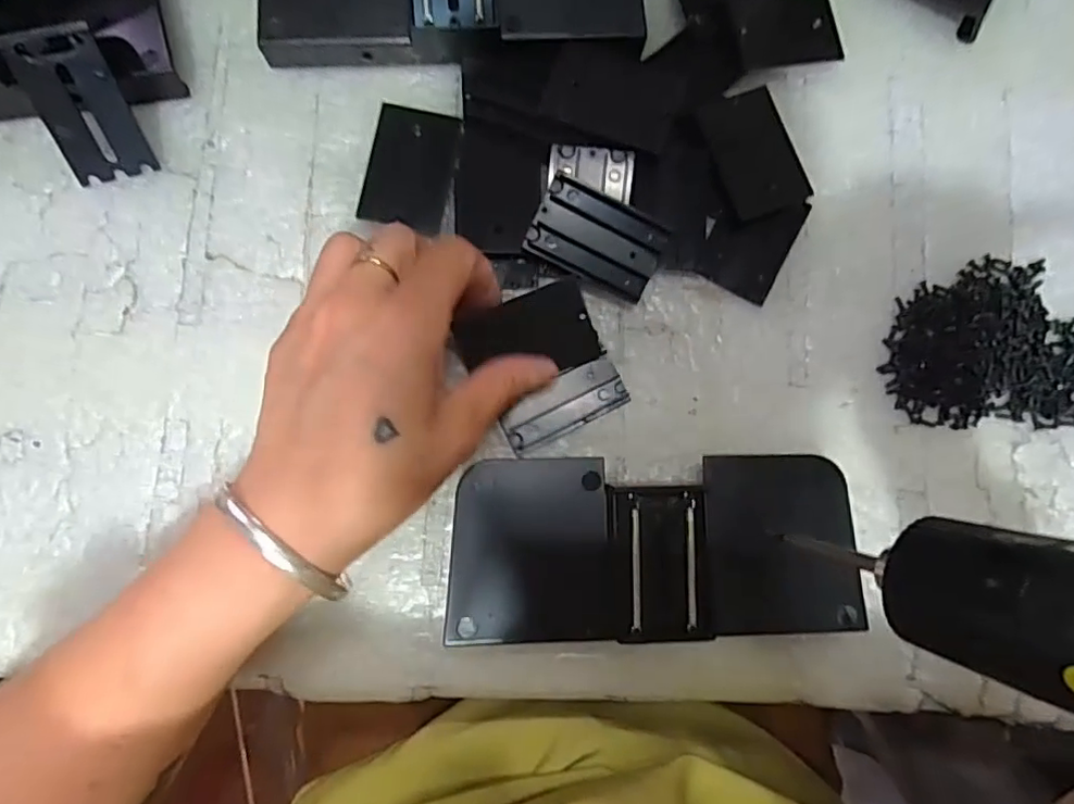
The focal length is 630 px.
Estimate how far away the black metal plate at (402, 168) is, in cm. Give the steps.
Edges: (423, 110), (399, 222)
Real size ≈ 5.0 cm
Size in pixels = √((423 − 399)² + (222 − 110)²) = 115 px
Distance from the camera = focal length × real size / size in pixels = 630 × 5.0 / 115 = 27.4 cm
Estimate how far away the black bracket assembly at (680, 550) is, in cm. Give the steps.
Edges: (450, 553), (854, 544)
Real size ≈ 16.5 cm
Size in pixels = √((854 − 450)² + (553 − 544)²) = 404 px
Distance from the camera = focal length × real size / size in pixels = 630 × 16.5 / 404 = 25.7 cm
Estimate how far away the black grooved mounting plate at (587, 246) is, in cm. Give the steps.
Edges: (537, 210), (658, 268)
Real size ≈ 5.6 cm
Size in pixels = √((658 − 537)² + (268 − 210)²) = 134 px
Distance from the camera = focal length × real size / size in pixels = 630 × 5.6 / 134 = 26.3 cm
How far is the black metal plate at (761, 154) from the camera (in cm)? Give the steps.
Edges: (723, 97), (774, 213)
Real size ≈ 5.7 cm
Size in pixels = √((774 − 723)² + (213 − 97)²) = 127 px
Distance from the camera = focal length × real size / size in pixels = 630 × 5.7 / 127 = 28.3 cm
